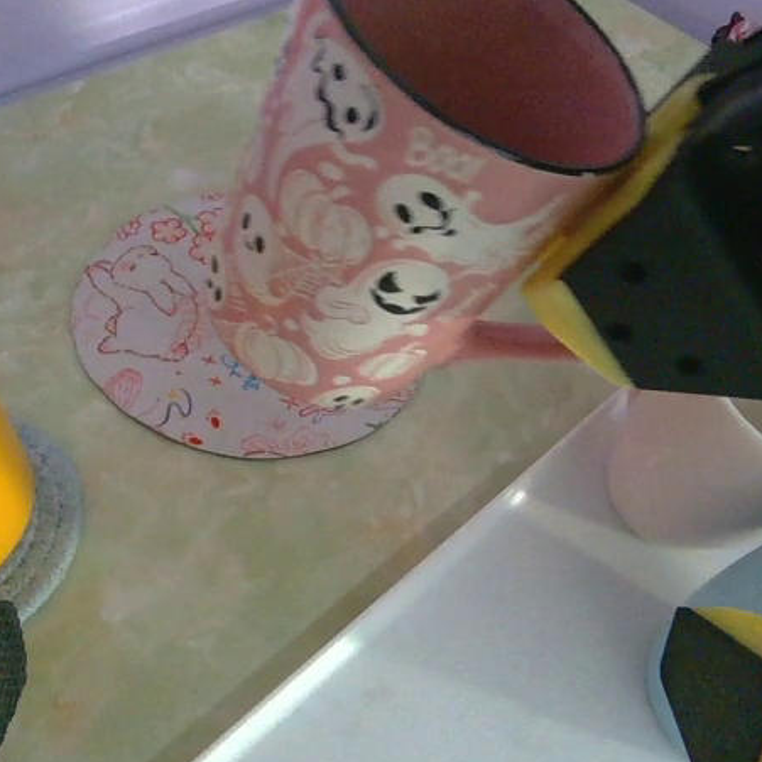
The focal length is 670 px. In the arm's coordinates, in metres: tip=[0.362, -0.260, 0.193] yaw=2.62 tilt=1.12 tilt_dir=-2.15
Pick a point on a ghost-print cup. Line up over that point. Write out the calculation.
Ghost-print cup: pixel (443, 120)
Where the gripper would land: (285, 747)
Gap right in the picture ≈ 0.016 m
Gap up in the picture ≈ 0.084 m
Picture right, in the arm's axes = (cos(yaw), sin(yaw)) = (cos(2.62), sin(2.62)) = (-0.867, 0.498)
Picture up, in the arm's axes = (-sin(yaw), cos(yaw)) = (-0.498, -0.867)
Move = gap right × picture right + gap up × picture up = 0.016 × (-0.867, 0.498) + 0.084 × (-0.498, -0.867) = (-0.056, -0.065) m
New position = tip + move = (0.362, -0.260) + (-0.056, -0.065) = (0.306, -0.325) m
Length of the move = √((-0.056)² + (-0.065)²) = 0.086 m
Lined up to begin with (within 0.02 m)? 0.086 ≥ 0.02, so no
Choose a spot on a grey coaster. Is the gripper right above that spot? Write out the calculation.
Grey coaster: pixel (34, 568)
Where the gripper would land: (285, 747)
Gap right in the picture ≈ -0.102 m
Gap up in the picture ≈ 0.057 m
Picture right, in the arm's axes = (cos(yaw), sin(yaw)) = (cos(2.62), sin(2.62)) = (-0.867, 0.498)
Picture up, in the arm's axes = (-sin(yaw), cos(yaw)) = (-0.498, -0.867)
Move = gap right × picture right + gap up × picture up = -0.102 × (-0.867, 0.498) + 0.057 × (-0.498, -0.867) = (0.060, -0.100) m
New position = tip + move = (0.362, -0.260) + (0.060, -0.100) = (0.422, -0.360) m
Length of the move = √(0.060² + (-0.100)²) = 0.117 m
Lined up (within 0.02 m)? 0.117 ≥ 0.02, so no
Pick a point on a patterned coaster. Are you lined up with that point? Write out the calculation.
Patterned coaster: pixel (151, 348)
Where the gripper would land: (285, 747)
Gap right in the picture ≈ -0.076 m
Gap up in the picture ≈ 0.170 m
Picture right, in the arm's axes = (cos(yaw), sin(yaw)) = (cos(2.62), sin(2.62)) = (-0.867, 0.498)
Picture up, in the arm's axes = (-sin(yaw), cos(yaw)) = (-0.498, -0.867)
Move = gap right × picture right + gap up × picture up = -0.076 × (-0.867, 0.498) + 0.170 × (-0.498, -0.867) = (-0.019, -0.185) m
New position = tip + move = (0.362, -0.260) + (-0.019, -0.185) = (0.343, -0.445) m
Length of the move = √((-0.019)² + (-0.185)²) = 0.186 m
Lined up (within 0.02 m)? 0.186 ≥ 0.02, so no
